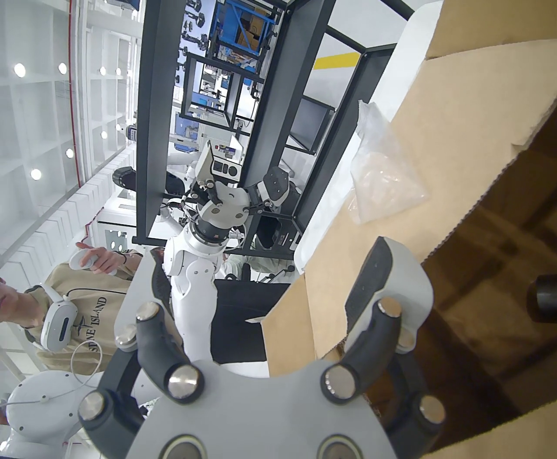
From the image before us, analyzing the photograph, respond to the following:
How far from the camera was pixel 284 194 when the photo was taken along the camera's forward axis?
11.86 inches

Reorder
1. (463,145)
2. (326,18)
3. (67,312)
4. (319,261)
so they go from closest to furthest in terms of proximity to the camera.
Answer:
(463,145) → (319,261) → (326,18) → (67,312)

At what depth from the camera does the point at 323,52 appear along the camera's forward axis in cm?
171.0

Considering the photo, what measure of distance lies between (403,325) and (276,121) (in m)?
0.645

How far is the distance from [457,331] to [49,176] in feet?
17.613

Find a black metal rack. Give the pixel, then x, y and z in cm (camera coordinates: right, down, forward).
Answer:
(153, 108), at (-27.3, -29.0, 47.9)

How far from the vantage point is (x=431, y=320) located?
0.256 m

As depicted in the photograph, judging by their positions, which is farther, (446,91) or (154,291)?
(446,91)

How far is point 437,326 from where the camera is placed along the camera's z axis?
0.248 meters

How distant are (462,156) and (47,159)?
525.6 centimetres

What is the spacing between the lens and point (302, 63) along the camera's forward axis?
48.5cm

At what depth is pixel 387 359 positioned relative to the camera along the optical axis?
64 mm

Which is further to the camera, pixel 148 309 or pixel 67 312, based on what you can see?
pixel 67 312

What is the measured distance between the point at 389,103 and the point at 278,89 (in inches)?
15.49

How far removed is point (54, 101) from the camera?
10.547ft

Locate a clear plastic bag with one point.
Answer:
(383, 187)

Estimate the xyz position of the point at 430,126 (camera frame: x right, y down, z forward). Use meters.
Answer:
(0.108, -0.070, 0.131)

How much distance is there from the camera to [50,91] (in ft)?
10.144

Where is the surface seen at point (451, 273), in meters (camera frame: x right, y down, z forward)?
(0.221, 0.050, 0.242)
